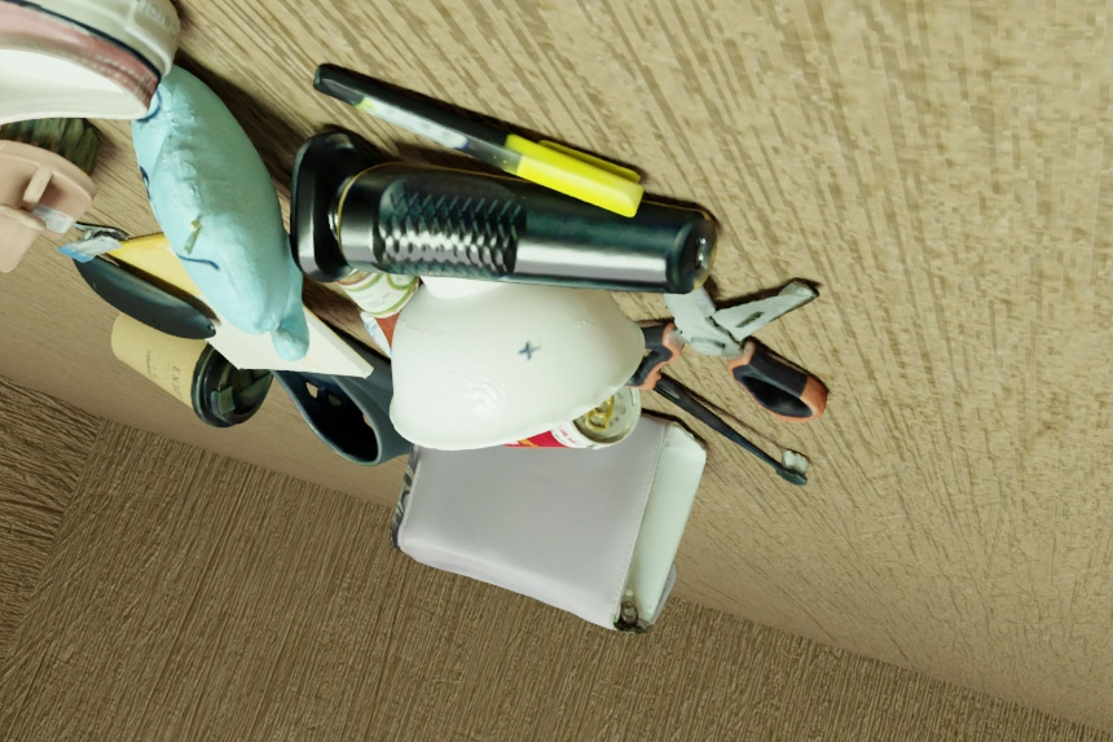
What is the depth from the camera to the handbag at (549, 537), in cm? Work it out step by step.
Opposite edges: (393, 521), (687, 521)
True size across the line of sight ≈ 21.0 cm
Size in pixels = 687 - 393 = 294 px
Focal length ≈ 1190 px
Distance = focal length * true size / size in pixels = 1190 * 21.0 / 294 = 85.0 cm
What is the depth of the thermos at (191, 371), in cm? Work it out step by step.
Opposite edges: (110, 335), (260, 408)
True size across the line of sight ≈ 14.1 cm
Size in pixels = sqrt((260 - 110)^2 + (408 - 335)^2) = 167 px
Distance = focal length * true size / size in pixels = 1190 * 14.1 / 167 = 100.5 cm
